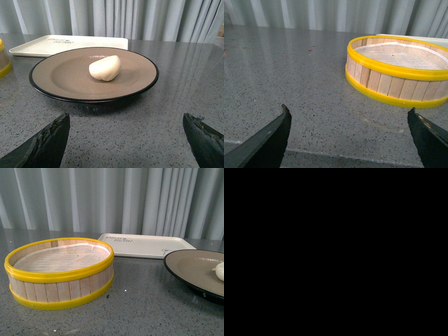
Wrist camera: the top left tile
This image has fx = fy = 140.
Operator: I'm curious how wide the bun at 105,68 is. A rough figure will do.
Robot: roughly 5 centimeters
